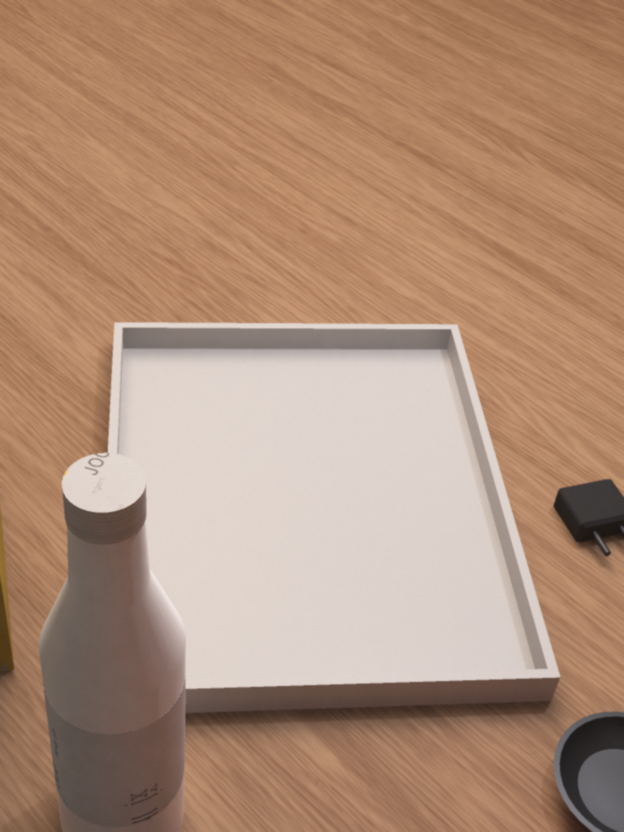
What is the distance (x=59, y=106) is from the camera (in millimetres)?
1098

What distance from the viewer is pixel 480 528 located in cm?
73.9

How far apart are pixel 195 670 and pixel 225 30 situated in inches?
31.89

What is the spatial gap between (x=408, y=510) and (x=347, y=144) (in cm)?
46.1

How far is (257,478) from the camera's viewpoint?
0.755m

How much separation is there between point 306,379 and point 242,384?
46mm

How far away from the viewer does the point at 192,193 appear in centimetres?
100.4

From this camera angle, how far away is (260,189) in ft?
3.338

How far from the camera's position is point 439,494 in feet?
2.487

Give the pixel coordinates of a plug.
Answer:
(591, 511)

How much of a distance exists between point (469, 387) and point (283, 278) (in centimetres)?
19.4

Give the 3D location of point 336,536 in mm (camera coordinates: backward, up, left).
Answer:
(-724, -74, -15)

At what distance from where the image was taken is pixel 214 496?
2.430ft

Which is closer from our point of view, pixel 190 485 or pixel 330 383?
pixel 190 485

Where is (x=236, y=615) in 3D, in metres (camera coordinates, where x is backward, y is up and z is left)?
(-0.674, -0.113, 0.043)

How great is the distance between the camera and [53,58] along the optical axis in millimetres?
1167

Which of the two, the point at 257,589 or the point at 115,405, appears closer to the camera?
the point at 257,589
